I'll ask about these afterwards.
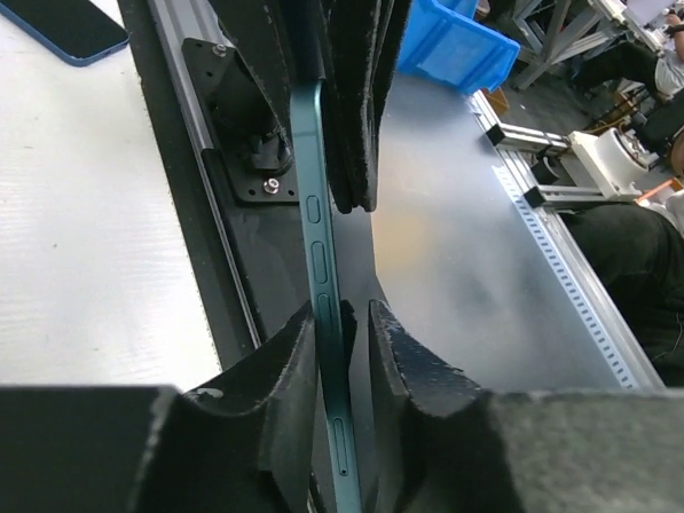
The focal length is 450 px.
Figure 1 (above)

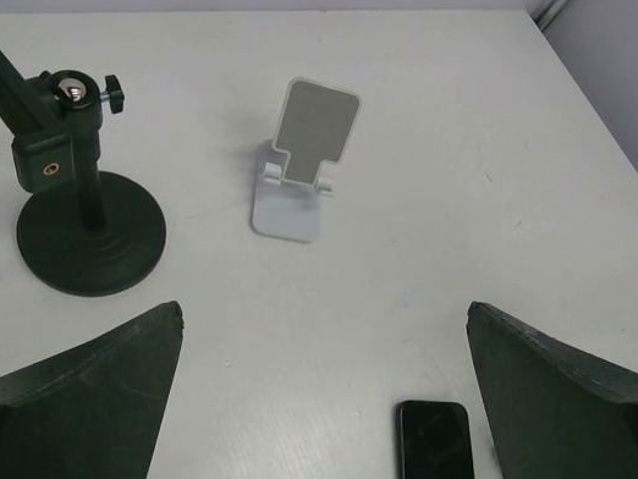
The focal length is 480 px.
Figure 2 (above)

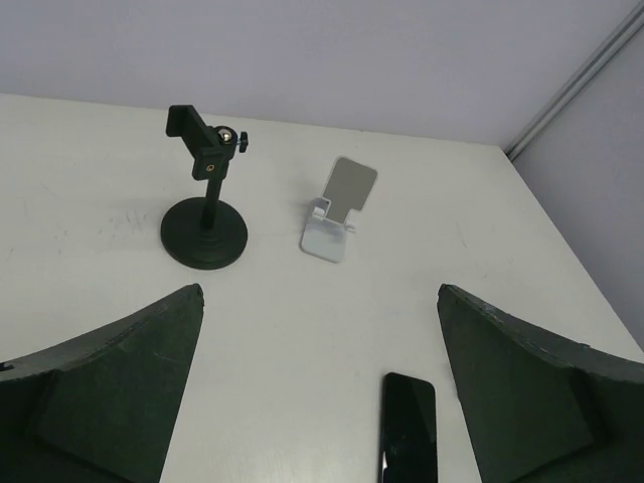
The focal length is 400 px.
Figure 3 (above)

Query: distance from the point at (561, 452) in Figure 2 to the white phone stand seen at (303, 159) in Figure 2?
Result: about 0.369m
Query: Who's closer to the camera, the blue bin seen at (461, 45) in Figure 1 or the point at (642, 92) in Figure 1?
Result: the blue bin seen at (461, 45) in Figure 1
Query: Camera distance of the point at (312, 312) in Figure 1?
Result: about 0.129m
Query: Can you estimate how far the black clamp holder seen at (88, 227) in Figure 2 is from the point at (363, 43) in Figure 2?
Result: about 0.423m
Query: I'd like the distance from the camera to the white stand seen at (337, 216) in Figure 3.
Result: about 0.568m
